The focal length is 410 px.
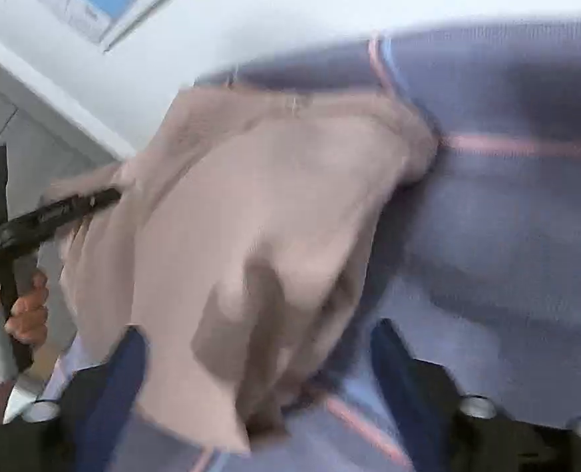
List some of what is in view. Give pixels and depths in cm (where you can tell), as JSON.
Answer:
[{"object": "striped bedspread", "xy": [552, 261], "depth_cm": 16.2}, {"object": "garment", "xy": [253, 194]}]

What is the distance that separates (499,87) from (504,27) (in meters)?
0.041

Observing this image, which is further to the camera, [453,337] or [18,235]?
[18,235]

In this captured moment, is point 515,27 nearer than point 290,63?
Yes

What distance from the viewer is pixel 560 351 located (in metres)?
0.141

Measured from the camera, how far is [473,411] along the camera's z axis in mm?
73

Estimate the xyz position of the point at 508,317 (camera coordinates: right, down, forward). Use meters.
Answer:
(0.100, 0.037, 0.166)

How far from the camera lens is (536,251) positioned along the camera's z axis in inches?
6.68

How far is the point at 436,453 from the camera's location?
0.068 metres

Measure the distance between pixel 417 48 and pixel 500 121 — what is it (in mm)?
95

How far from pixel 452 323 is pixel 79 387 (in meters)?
0.165

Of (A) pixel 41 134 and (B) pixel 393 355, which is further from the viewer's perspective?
(A) pixel 41 134

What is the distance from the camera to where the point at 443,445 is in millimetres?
68

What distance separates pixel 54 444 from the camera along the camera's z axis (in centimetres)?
6.2

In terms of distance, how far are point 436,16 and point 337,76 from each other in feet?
0.366

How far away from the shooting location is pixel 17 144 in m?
1.121

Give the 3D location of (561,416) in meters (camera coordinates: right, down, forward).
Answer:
(0.111, 0.072, 0.127)

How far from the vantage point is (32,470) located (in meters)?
0.050
